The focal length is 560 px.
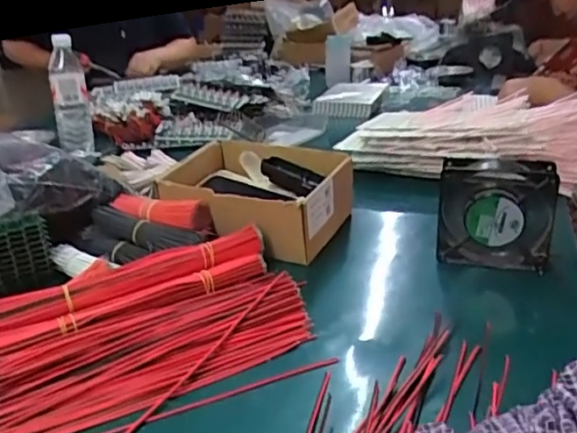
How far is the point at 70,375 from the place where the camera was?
0.502 m

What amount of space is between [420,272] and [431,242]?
0.070 m

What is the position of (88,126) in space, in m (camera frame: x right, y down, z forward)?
(-0.452, -0.203, 1.271)

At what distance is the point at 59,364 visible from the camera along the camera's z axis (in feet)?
1.678

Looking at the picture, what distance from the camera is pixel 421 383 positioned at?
1.550 feet

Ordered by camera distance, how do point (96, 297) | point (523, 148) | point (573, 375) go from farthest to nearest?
point (523, 148), point (96, 297), point (573, 375)

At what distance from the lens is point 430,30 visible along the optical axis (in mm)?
2041

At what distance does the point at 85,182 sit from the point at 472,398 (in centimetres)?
57.2

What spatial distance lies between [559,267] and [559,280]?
0.53 inches

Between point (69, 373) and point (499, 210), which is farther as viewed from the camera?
point (499, 210)

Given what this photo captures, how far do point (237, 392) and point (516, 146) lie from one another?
21.16 inches

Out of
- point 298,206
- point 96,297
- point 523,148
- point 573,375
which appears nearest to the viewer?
point 573,375

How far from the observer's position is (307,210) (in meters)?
0.670

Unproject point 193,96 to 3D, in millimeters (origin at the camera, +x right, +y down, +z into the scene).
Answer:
(-295, -371, 1750)

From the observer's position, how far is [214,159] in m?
0.892

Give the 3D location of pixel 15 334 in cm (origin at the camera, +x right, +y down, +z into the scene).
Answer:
(-26.3, 11.3, 54.2)

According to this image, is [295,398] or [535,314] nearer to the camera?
[295,398]

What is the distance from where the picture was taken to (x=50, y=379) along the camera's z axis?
0.497m

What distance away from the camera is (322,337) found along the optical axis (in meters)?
0.547

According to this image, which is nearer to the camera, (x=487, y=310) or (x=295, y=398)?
(x=295, y=398)

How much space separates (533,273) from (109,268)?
0.474 metres

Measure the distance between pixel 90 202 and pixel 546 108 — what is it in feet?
2.286

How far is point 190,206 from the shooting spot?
70.8 centimetres
